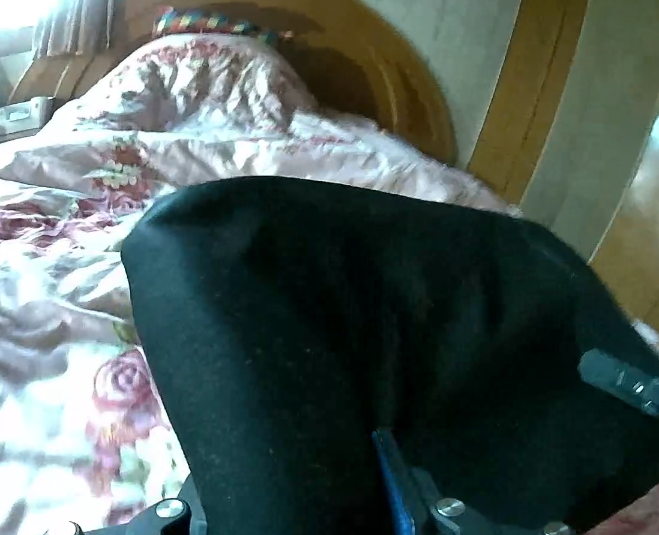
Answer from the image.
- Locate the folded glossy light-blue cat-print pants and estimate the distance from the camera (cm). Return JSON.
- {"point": null, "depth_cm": null}
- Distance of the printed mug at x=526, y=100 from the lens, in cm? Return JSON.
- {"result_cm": null}
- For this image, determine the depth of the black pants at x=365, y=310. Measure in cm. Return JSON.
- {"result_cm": 17.2}
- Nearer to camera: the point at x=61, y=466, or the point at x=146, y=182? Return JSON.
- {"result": "point at x=61, y=466"}
